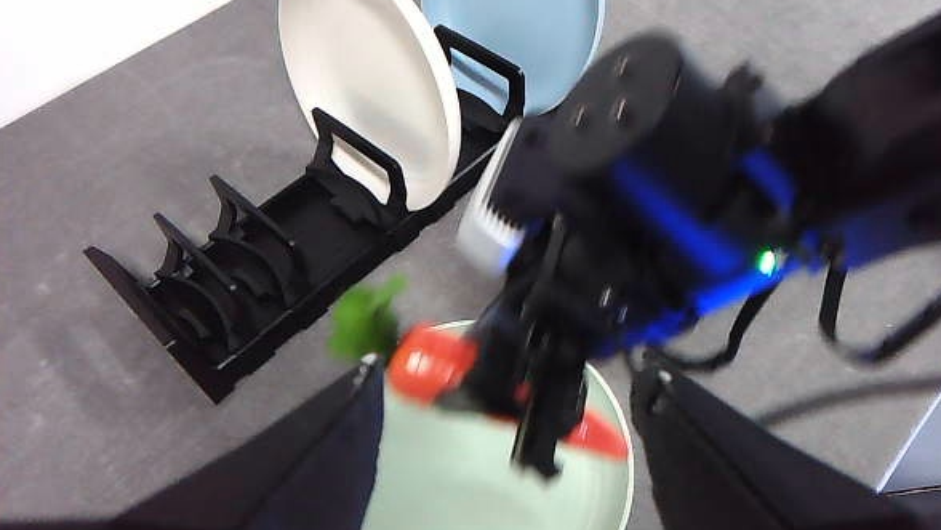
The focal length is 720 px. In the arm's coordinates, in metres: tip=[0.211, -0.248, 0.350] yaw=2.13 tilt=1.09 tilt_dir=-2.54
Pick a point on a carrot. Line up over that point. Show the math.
Carrot: at (444, 367)
Spot straight below the gripper: below the image
Gap right in the image ≈ -0.037 m
Gap up in the image ≈ 0.084 m
Image right, in the arm's axes = (cos(yaw), sin(yaw)) = (cos(2.13), sin(2.13)) = (-0.531, 0.848)
Image up, in the arm's axes = (-sin(yaw), cos(yaw)) = (-0.848, -0.531)
Move = gap right × image right + gap up × image up = -0.037 × (-0.531, 0.848) + 0.084 × (-0.848, -0.531) = (-0.052, -0.076) m
Target = tip + move = (0.211, -0.248) + (-0.052, -0.076) = (0.159, -0.324) m
Distance to move = √((-0.052)² + (-0.076)²) = 0.092 m
Already lined up (within 0.02 m)? 0.092 ≥ 0.02, so no
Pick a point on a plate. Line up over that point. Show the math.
Plate: at (468, 519)
Spot straight below the gripper: below the image
Gap right in the image ≈ -0.053 m
Gap up in the image ≈ 0.099 m
Image right, in the arm's axes = (cos(yaw), sin(yaw)) = (cos(2.13), sin(2.13)) = (-0.531, 0.848)
Image up, in the arm's axes = (-sin(yaw), cos(yaw)) = (-0.848, -0.531)
Move = gap right × image right + gap up × image up = -0.053 × (-0.531, 0.848) + 0.099 × (-0.848, -0.531) = (-0.056, -0.098) m
Target = tip + move = (0.211, -0.248) + (-0.056, -0.098) = (0.155, -0.346) m
Distance to move = √((-0.056)² + (-0.098)²) = 0.113 m
Already lined up (within 0.02 m)? 0.113 ≥ 0.02, so no
